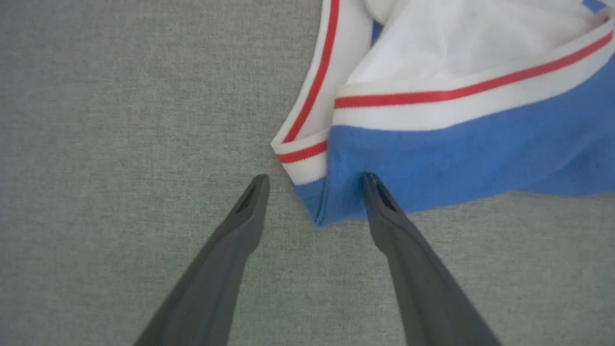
1. What depth would a depth sensor at the camera report for pixel column 482, row 28?
1. 2.4 in 2. 1.4 in 3. 4.1 in
3
2. Please give distance of pixel column 443, row 44 from pixel column 549, row 220.
1. 9.3 in 2. 4.3 in 3. 20.2 in 4. 2.0 in
2
3. depth of pixel column 505, row 117
1. 4.2 in 2. 7.0 in 3. 2.5 in 4. 1.5 in
1
4. Need depth of pixel column 224, row 112 from the camera.
1. 9.1 in 2. 3.2 in 3. 6.4 in 4. 4.5 in
4
5. Distance from camera to pixel column 443, row 44: does it exceed 3.1 in?
1. Yes 2. No
1
